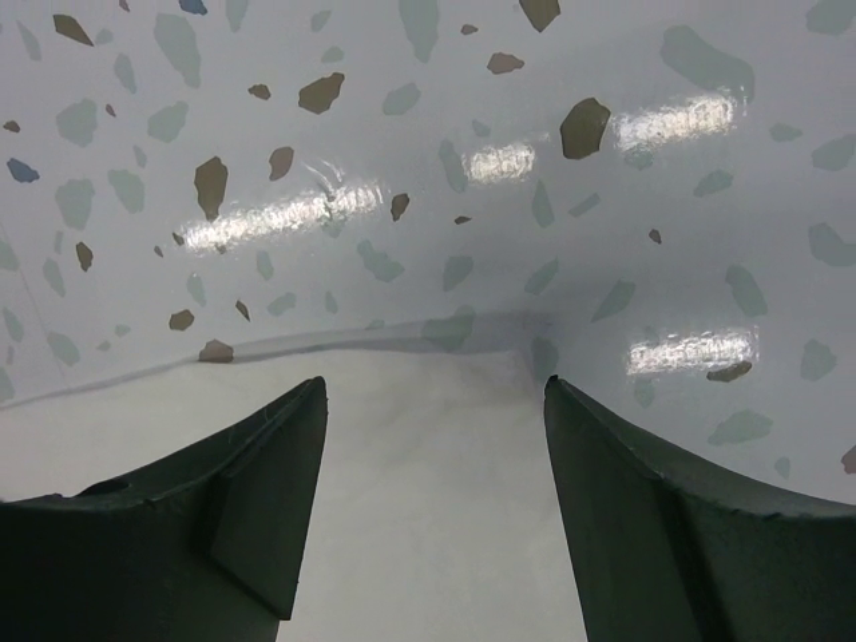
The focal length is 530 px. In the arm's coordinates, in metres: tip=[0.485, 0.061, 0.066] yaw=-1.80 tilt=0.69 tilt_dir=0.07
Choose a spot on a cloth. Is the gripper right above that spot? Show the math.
Cloth: pixel (428, 522)
Going straight down, the gripper lands at: (467, 347)
Offset right in the picture ≈ -0.017 m
Offset up in the picture ≈ -0.079 m
Picture right, in the arm's axes = (cos(yaw), sin(yaw)) = (cos(-1.80), sin(-1.80)) = (-0.227, -0.974)
Picture up, in the arm's axes = (-sin(yaw), cos(yaw)) = (0.974, -0.227)
Move = offset right × picture right + offset up × picture up = -0.017 × (-0.227, -0.974) + (-0.079) × (0.974, -0.227) = (-0.073, 0.034) m
Target = tip + move = (0.485, 0.061) + (-0.073, 0.034) = (0.412, 0.095) m
Length of the move = √((-0.073)² + 0.034²) = 0.081 m
Lined up (within 0.02 m)? 0.081 ≥ 0.02, so no
